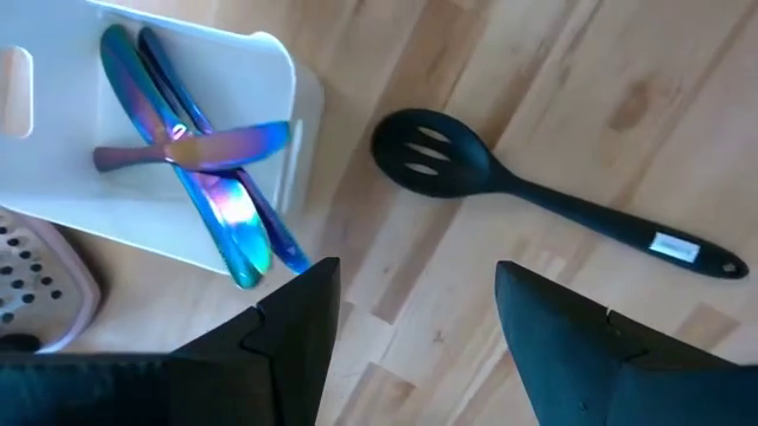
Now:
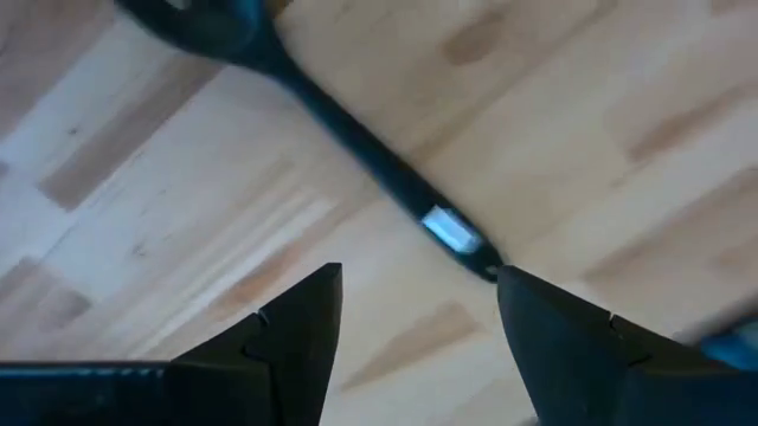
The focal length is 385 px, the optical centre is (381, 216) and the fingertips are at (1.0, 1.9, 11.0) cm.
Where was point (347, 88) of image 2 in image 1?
[553, 177]
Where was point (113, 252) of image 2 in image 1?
[421, 344]
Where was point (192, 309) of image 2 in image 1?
[483, 373]
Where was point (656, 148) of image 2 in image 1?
out of view
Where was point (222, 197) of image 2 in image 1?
[484, 278]
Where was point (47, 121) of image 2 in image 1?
[370, 269]
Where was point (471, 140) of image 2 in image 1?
[660, 175]
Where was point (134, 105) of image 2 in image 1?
[417, 242]
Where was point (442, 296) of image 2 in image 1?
[690, 300]
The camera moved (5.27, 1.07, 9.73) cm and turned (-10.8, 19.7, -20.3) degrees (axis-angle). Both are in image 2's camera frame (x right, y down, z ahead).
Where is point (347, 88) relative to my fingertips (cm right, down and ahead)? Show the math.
In image 1: (553, 177)
Lens distortion: small
Corrected for the turn = (553, 177) rotated by (10.8, -19.7, 20.3) degrees = (430, 146)
Parallax in x = 430 - 347 = 83 px
Pixels from centre = 430 - 381 = 49 px
Depth = (focal length * move right - pixels from centre * move ahead) / parallax = (385 * 5.27 - 49 * 9.73) / 83 = (2028.95 - 476.77) / 83 = 1552.18 / 83 = 18.7 cm
Right of the camera = (x - centre x) * depth / focal length = (347 - 381) * 18.7 / 385 = -1.7 cm
Down from the camera = (y - centre y) * depth / focal length = (88 - 216) * 18.7 / 385 = -6.2 cm
From the fingertips = (right, down, depth) - fingertips = (-1.7, -6.2, 18.7) - (1.0, 1.9, 11.0) = (-2.7, -8.1, 7.7) cm
Between the fingers? no
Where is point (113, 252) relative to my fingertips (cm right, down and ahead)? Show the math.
In image 1: (421, 344)
Lens distortion: small
Corrected for the turn = (421, 344) rotated by (10.8, -19.7, 20.3) degrees = (255, 254)
Parallax in x = 255 - 113 = 142 px
Pixels from centre = 255 - 381 = -126 px
Depth = (focal length * move right - pixels from centre * move ahead) / parallax = (385 * 5.27 - (-126) * 9.73) / 142 = (2028.95 - (-1225.98)) / 142 = 3254.93 / 142 = 22.9 cm
Right of the camera: about -16.2 cm
Down from the camera: about 2.2 cm
From the fingertips = (right, down, depth) - fingertips = (-16.2, 2.2, 22.9) - (1.0, 1.9, 11.0) = (-17.2, 0.3, 11.9) cm
Between the fingers? no
